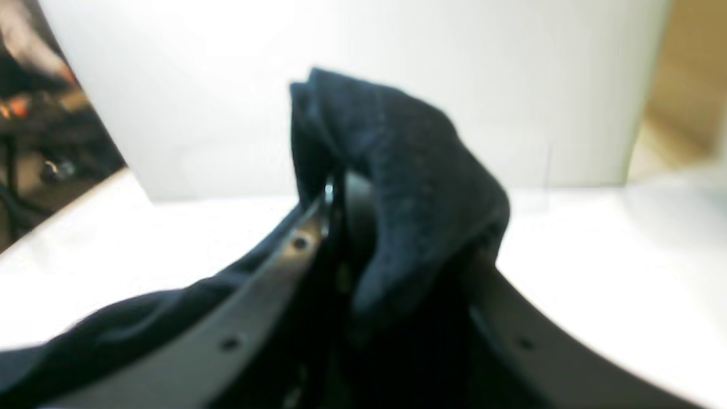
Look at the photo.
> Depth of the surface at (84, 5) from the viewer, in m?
Around 0.482 m
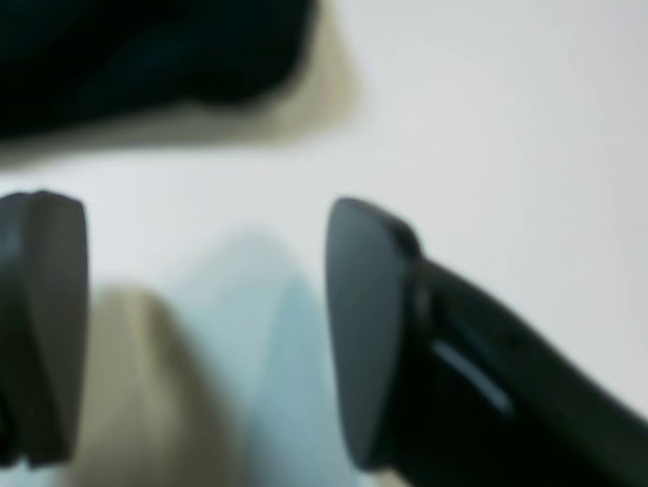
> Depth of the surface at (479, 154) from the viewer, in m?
Around 0.147 m
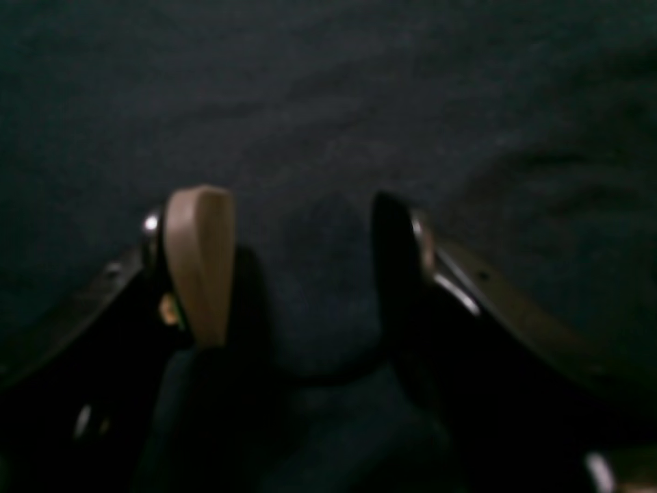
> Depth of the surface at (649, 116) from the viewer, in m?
Around 0.140 m
